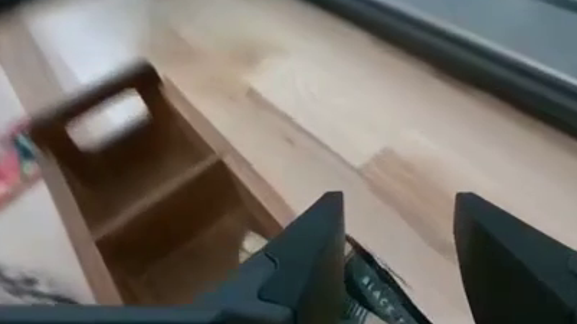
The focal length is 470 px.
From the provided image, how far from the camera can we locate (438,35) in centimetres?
30.1

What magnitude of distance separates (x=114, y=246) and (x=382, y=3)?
245 mm

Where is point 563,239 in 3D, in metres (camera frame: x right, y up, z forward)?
(0.127, -0.036, 0.204)

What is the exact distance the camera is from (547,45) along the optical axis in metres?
1.524

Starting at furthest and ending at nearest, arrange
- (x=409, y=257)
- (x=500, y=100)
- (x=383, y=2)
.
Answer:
(x=383, y=2) → (x=500, y=100) → (x=409, y=257)

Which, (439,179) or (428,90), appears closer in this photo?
(439,179)

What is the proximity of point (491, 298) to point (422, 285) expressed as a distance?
132mm

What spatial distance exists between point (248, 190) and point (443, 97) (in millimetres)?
142

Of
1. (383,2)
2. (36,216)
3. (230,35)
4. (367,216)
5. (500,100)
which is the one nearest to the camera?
(367,216)

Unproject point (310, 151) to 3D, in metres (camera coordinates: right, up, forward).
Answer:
(0.014, 0.006, 0.280)

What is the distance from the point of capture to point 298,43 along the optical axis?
0.357 metres

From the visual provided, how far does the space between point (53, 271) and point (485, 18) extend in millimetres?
1798

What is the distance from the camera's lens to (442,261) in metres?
0.213

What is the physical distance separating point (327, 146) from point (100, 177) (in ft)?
0.426

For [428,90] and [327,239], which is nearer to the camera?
[327,239]

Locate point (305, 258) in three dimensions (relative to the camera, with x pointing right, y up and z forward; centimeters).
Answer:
(0.3, -1.5, 7.5)

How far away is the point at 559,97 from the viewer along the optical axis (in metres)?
0.243

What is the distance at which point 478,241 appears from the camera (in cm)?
8.7

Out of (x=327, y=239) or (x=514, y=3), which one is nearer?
(x=327, y=239)

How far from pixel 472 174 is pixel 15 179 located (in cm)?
28.1

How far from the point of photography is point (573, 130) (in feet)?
0.783

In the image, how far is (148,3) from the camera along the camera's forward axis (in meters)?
0.461

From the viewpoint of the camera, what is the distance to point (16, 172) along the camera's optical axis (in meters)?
0.328
